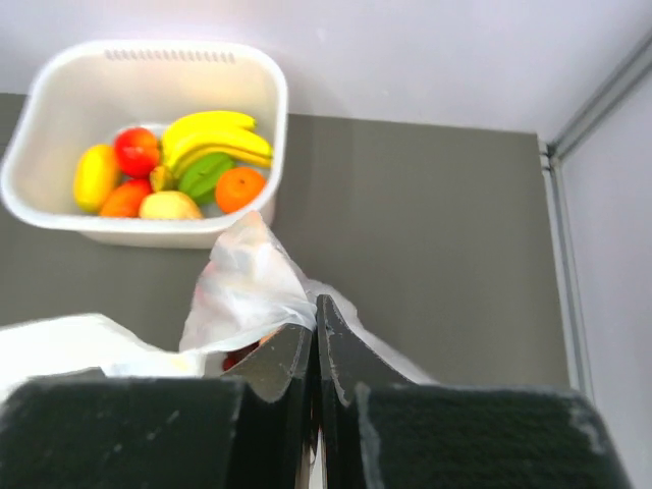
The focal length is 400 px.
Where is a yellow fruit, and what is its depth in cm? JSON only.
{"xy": [98, 168], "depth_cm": 58.4}
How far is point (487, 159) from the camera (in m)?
0.68
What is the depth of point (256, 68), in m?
0.56
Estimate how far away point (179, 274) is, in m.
0.58
